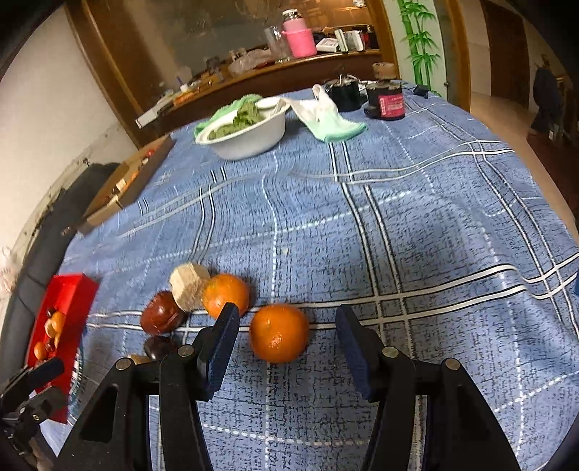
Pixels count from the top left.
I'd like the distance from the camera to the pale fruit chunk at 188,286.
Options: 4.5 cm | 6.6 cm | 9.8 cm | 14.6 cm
14.6 cm
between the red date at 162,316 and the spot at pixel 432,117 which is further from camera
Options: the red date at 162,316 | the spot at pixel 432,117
the spot at pixel 432,117
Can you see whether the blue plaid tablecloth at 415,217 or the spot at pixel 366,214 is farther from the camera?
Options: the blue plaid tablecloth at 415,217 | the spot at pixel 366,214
the spot at pixel 366,214
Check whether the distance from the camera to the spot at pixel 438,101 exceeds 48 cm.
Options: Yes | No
No
